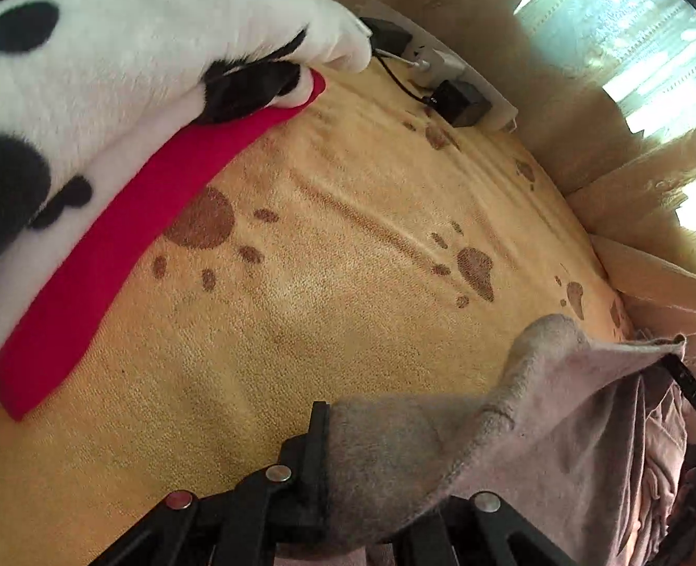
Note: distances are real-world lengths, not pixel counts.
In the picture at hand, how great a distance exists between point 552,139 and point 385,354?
1.231ft

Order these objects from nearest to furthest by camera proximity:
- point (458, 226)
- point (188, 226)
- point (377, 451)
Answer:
point (377, 451)
point (188, 226)
point (458, 226)

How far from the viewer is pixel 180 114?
9.1 cm

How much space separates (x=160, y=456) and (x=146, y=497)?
19mm

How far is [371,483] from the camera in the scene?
7.1 cm

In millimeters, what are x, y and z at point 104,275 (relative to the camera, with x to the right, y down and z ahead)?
(-97, -6, 101)

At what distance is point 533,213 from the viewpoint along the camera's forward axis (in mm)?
284

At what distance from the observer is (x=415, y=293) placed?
0.176 metres

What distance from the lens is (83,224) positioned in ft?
0.241

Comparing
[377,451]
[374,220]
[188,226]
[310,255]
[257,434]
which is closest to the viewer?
[377,451]

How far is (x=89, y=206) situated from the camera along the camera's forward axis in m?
0.073

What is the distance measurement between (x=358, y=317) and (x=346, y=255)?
34 millimetres

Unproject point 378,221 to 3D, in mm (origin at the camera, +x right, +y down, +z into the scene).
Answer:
(18, -36, 185)

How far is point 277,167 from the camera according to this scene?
6.78 inches

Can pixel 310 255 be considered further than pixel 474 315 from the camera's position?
No

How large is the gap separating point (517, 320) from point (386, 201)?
123mm

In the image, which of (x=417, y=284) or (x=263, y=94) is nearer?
(x=263, y=94)

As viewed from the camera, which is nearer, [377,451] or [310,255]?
[377,451]

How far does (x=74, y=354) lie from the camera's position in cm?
9.1

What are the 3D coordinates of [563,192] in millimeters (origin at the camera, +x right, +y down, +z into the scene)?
(287, -131, 348)

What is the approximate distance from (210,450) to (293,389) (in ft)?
0.144

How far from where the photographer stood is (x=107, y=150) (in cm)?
7.0

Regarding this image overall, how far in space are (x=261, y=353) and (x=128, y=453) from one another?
0.072 meters
